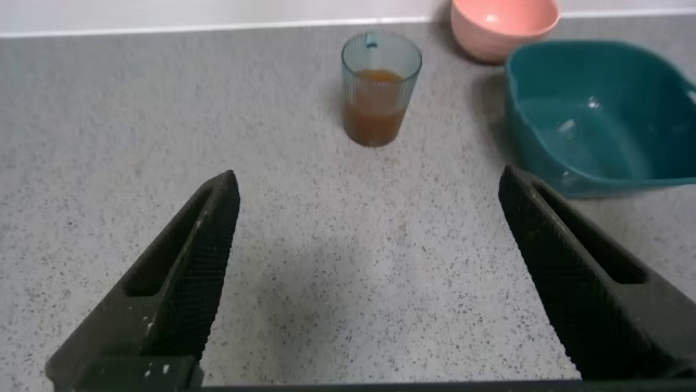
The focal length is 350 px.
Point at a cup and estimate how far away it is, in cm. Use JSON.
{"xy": [380, 84], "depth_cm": 34.8}
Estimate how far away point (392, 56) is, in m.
0.39
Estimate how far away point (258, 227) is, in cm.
37.4
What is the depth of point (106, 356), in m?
0.06
